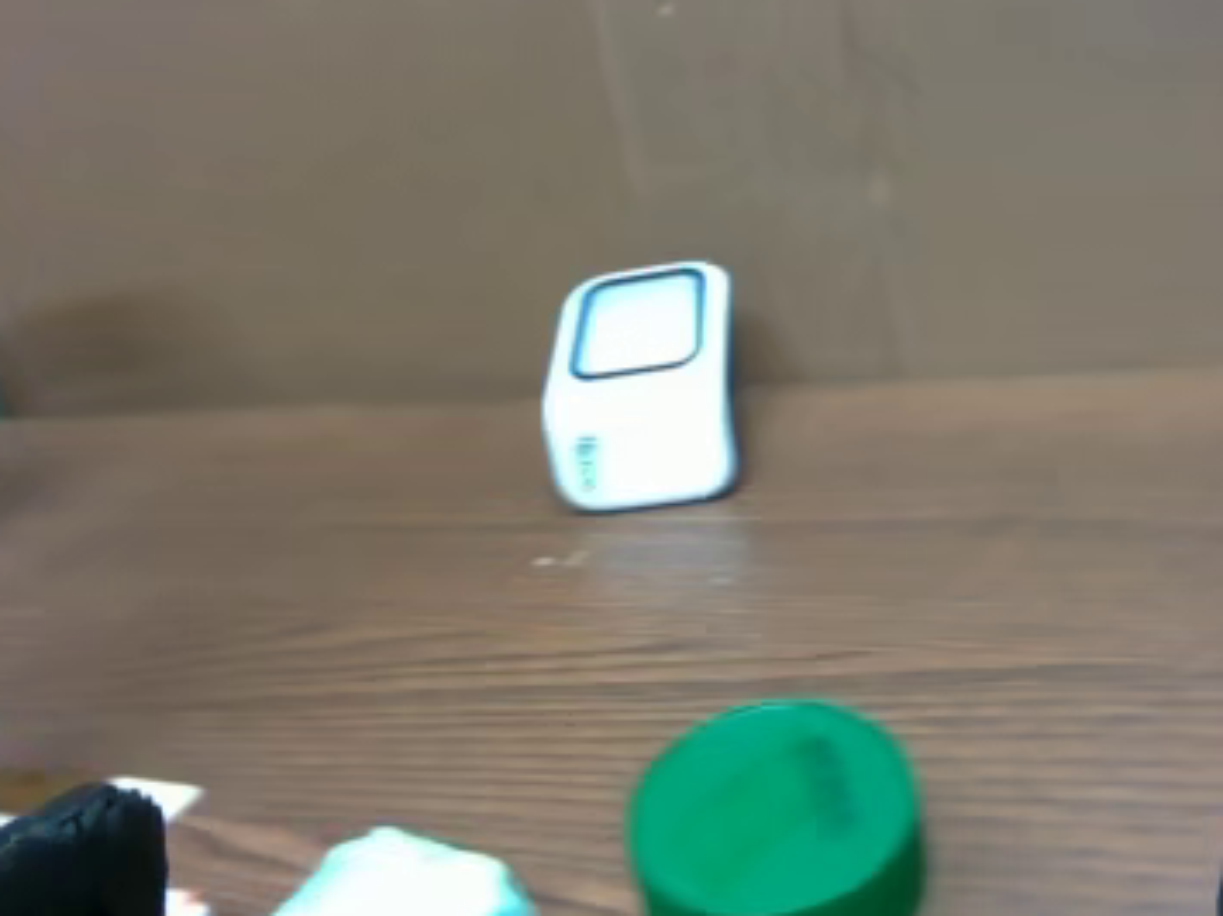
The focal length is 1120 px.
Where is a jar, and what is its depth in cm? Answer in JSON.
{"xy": [780, 855], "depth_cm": 23.1}
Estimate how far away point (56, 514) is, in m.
0.72
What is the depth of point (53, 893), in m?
0.08
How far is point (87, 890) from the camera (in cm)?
8.5
